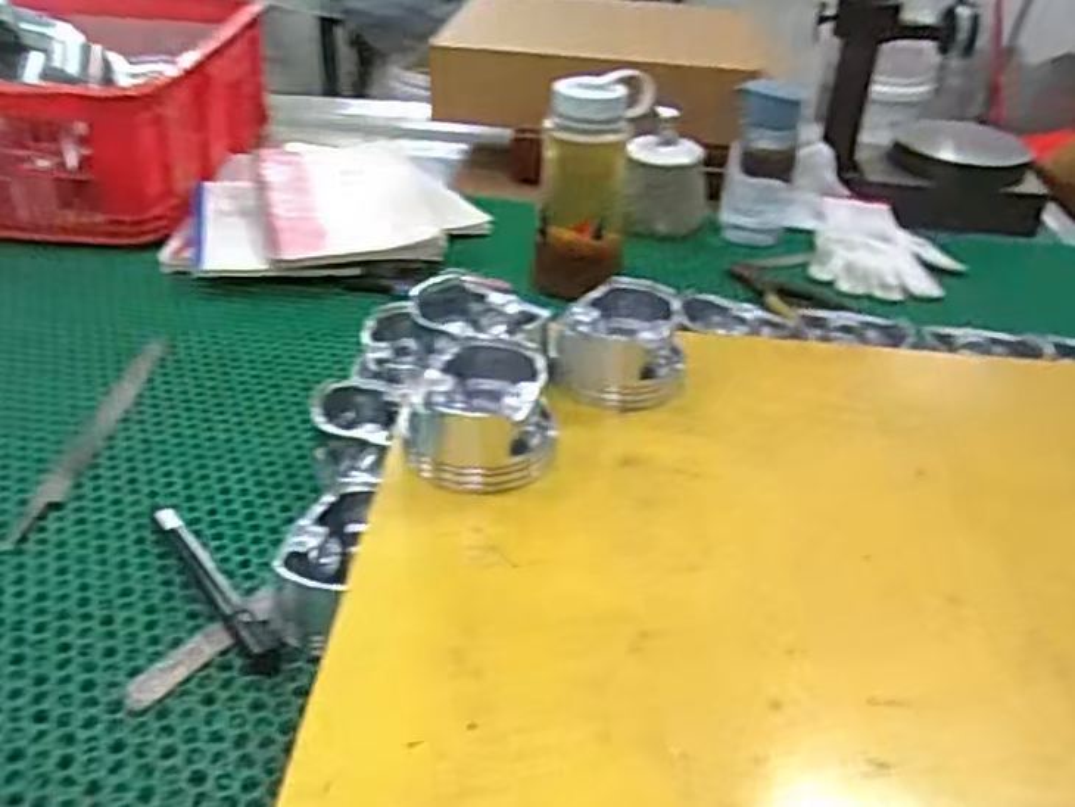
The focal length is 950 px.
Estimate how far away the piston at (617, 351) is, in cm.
61.0
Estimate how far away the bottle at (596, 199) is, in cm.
81.2
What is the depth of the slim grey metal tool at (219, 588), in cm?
50.7
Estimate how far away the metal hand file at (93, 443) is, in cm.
63.6
